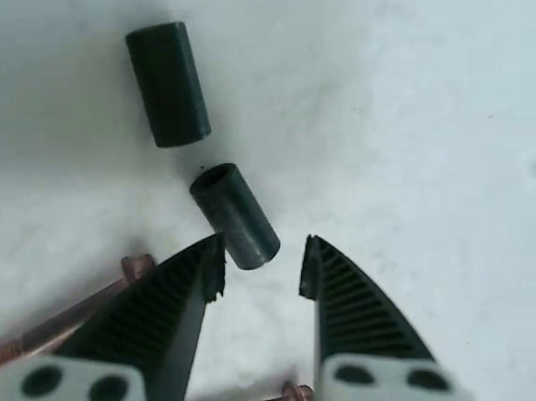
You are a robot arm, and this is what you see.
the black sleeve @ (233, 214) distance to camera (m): 0.140
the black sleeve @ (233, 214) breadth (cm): 1.8
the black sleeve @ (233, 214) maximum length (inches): 1.5
